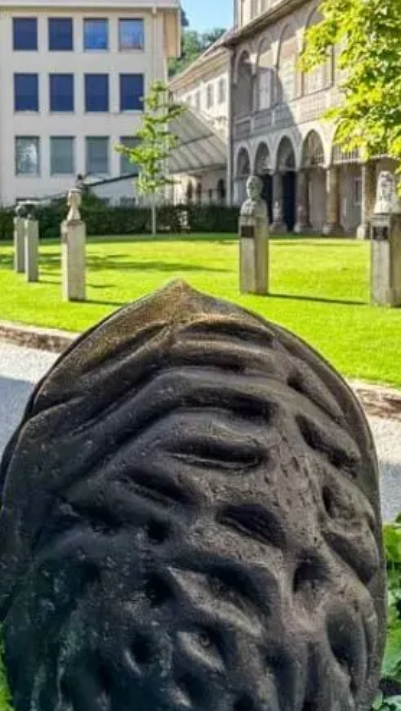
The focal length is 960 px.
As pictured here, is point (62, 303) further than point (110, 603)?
Yes

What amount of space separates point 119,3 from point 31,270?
26260 mm

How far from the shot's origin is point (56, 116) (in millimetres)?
40971

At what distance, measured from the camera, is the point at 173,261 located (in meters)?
21.1

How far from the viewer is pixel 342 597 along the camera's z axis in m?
1.17

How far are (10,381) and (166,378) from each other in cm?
784

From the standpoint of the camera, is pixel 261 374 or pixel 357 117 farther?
pixel 357 117

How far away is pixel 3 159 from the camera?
41.2 metres

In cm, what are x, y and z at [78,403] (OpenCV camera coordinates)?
(-14, 5, 112)

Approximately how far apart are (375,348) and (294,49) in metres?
30.2

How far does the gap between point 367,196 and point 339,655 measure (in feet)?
99.5

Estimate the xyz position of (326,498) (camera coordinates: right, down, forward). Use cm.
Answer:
(15, 17, 116)

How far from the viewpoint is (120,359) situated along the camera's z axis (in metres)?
1.12

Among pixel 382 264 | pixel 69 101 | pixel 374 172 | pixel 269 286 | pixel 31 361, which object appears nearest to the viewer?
pixel 31 361

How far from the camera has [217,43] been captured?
4628 centimetres

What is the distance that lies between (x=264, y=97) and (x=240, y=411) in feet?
133

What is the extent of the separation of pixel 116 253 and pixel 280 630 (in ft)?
78.2

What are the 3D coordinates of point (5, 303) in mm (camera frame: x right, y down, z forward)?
(-2723, -735, 13347)

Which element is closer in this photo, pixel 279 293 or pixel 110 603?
pixel 110 603

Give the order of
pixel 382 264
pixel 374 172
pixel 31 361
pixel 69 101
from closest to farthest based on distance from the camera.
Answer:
pixel 31 361 → pixel 382 264 → pixel 374 172 → pixel 69 101

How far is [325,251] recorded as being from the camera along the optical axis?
2295cm

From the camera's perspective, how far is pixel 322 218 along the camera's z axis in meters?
37.1

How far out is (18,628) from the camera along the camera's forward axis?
1.17 m
